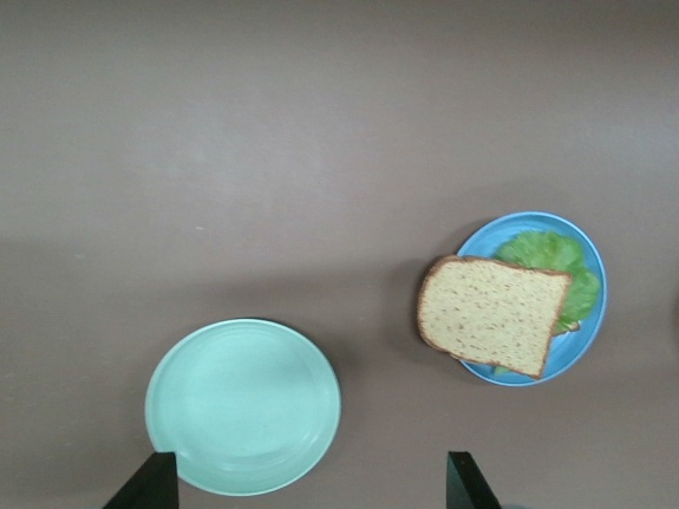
Query: how much do we shift the wrist sideways to center the fingers on the lettuce
Result: right 0.238 m
Query: Is the plate at pixel 242,400 on the gripper's right or left side?
Result: left
Query: How far is the top bread slice from the end effector fingertips?
Result: roughly 0.354 m
Query: How far into the scene is the lettuce, counting from the camera?
Result: roughly 0.504 m
Query: How much approach distance remains between the fingertips and the plate at pixel 242,400?
Result: roughly 0.327 m
Query: To line the tool tip up with the lettuce, do you move up or down in the image?
Result: up
